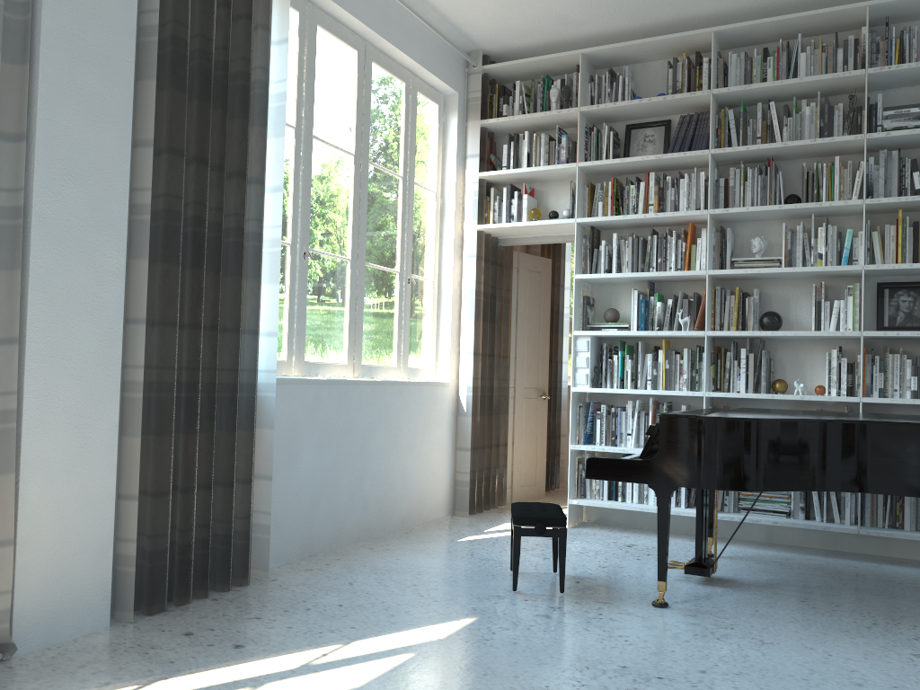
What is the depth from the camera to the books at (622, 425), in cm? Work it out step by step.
Edges: (621, 407), (621, 447)
Actual size parallel to the image plane ≈ 26.4 cm
Apparent size = 447 − 407 = 40 px
Focal length ≈ 800 px
Distance from the camera = focal length × actual size ÷ apparent size = 800 × 26.4 ÷ 40 = 528.0 cm
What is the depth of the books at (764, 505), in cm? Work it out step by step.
Edges: (739, 505), (790, 505)
Actual size parallel to the image plane ≈ 30.8 cm
Apparent size = 790 − 739 = 51 px
Distance from the camera = focal length × actual size ÷ apparent size = 800 × 30.8 ÷ 51 = 483.1 cm
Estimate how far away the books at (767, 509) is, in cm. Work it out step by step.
Edges: (738, 508), (791, 510)
Actual size parallel to the image plane ≈ 31.8 cm
Apparent size = √((791 − 738)² + (510 − 508)²) = 53 px
Distance from the camera = focal length × actual size ÷ apparent size = 800 × 31.8 ÷ 53 = 480.0 cm
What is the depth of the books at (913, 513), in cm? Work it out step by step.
Edges: (913, 497), (914, 531)
Actual size parallel to the image plane ≈ 19.1 cm
Apparent size = √((914 − 913)² + (531 − 497)²) = 34 px
Distance from the camera = focal length × actual size ÷ apparent size = 800 × 19.1 ÷ 34 = 449.4 cm
